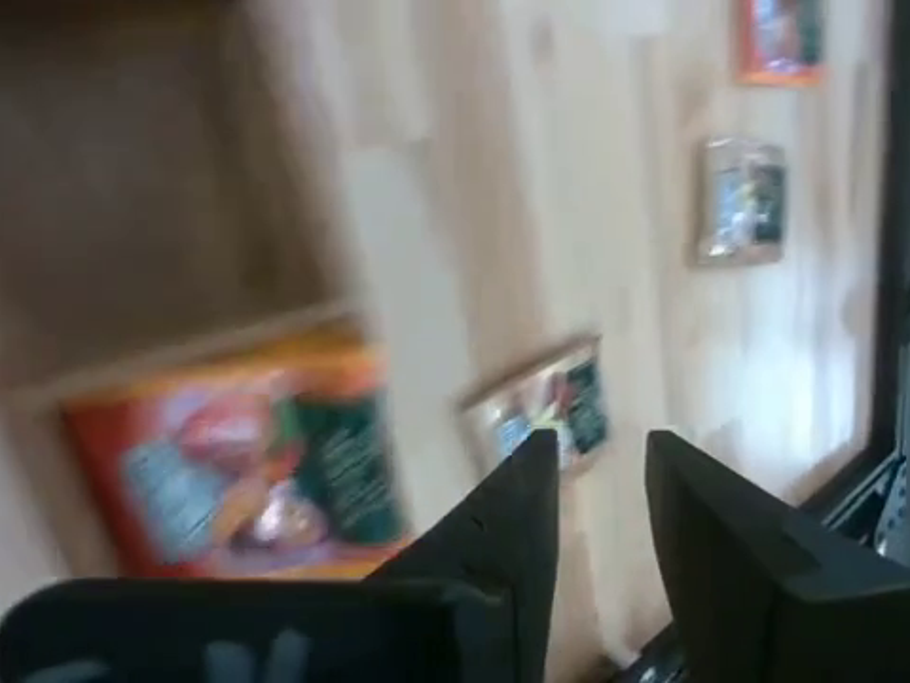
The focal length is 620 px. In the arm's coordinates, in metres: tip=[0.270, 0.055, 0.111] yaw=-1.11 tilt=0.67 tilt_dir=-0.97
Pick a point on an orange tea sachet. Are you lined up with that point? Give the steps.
Orange tea sachet: at (237, 465)
Going straight down, the gripper lands at: (345, 319)
Gap right in the image ~ -0.046 m
Gap up in the image ~ -0.020 m
Image right, in the arm's axes = (cos(yaw), sin(yaw)) = (cos(-1.11), sin(-1.11)) = (0.445, -0.896)
Image up, in the arm's axes = (-sin(yaw), cos(yaw)) = (0.896, 0.445)
Move = gap right * image right + gap up * image up = -0.046 * (0.445, -0.896) + (-0.020) * (0.896, 0.445) = (-0.038, 0.032) m
Target = tip + move = (0.270, 0.055) + (-0.038, 0.032) = (0.232, 0.087) m
Length of the move = sqrt((-0.038)**2 + 0.032**2) = 0.050 m
Lined up (within 0.02 m)? 0.050 >= 0.02, so no
